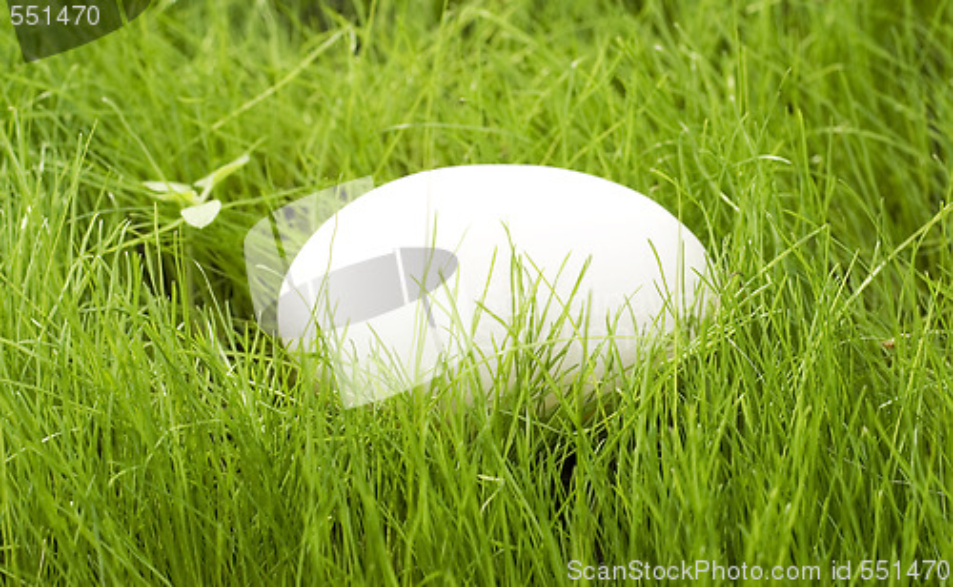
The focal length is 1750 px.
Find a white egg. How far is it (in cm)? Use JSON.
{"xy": [488, 273], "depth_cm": 24.1}
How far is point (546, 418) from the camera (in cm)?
24.4
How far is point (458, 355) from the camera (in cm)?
23.6
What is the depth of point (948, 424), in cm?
22.5
